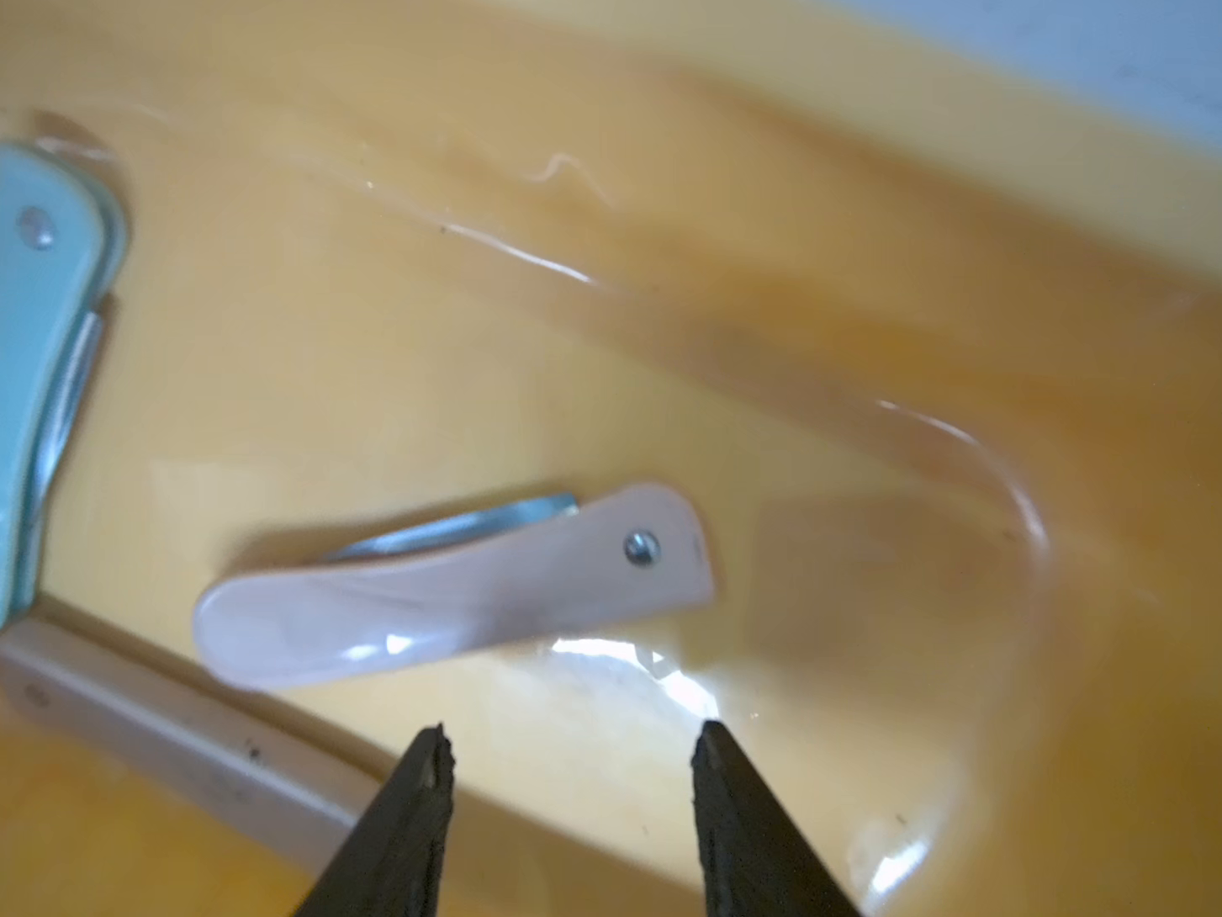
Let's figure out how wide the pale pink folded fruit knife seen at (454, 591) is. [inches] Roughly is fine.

1

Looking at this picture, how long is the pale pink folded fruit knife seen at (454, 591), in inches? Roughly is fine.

4

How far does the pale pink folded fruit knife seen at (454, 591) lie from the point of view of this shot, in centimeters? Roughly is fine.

11

